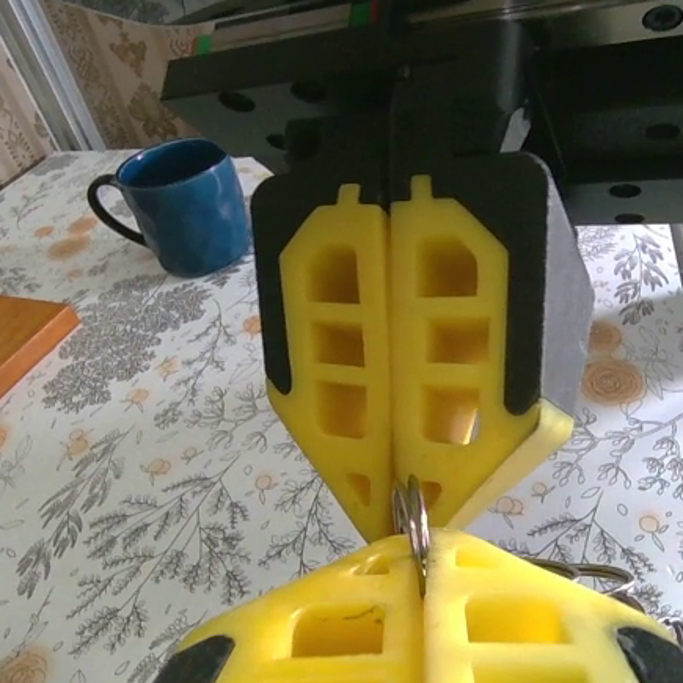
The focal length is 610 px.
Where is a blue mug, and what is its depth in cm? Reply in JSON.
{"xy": [179, 186], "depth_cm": 44.3}
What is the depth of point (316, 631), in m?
0.073
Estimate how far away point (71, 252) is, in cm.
56.1
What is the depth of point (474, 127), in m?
0.093
